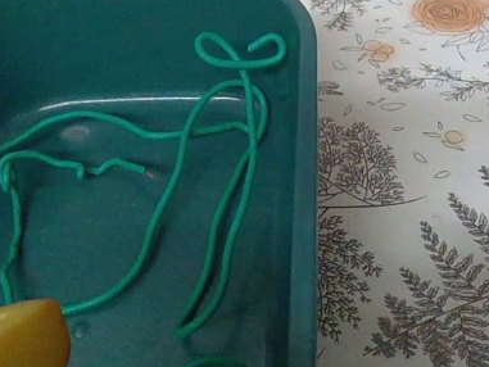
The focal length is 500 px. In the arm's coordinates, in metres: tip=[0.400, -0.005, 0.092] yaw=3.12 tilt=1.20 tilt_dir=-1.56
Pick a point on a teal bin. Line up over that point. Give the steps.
Teal bin: at (0, 55)
Going straight down, the gripper lands at: (317, 324)
Offset right in the picture ≈ -0.126 m
Offset up in the picture ≈ 0.120 m
Picture right, in the arm's axes = (cos(yaw), sin(yaw)) = (cos(3.12), sin(3.12)) = (-1.000, 0.022)
Picture up, in the arm's axes = (-sin(yaw), cos(yaw)) = (-0.022, -1.000)
Move = offset right × picture right + offset up × picture up = -0.126 × (-1.000, 0.022) + 0.120 × (-0.022, -1.000) = (0.123, -0.123) m
Target = tip + move = (0.400, -0.005) + (0.123, -0.123) = (0.523, -0.128) m
Length of the move = √(0.123² + (-0.123)²) = 0.174 m
Lined up before moving (within 0.02 m)? 0.174 ≥ 0.02, so no
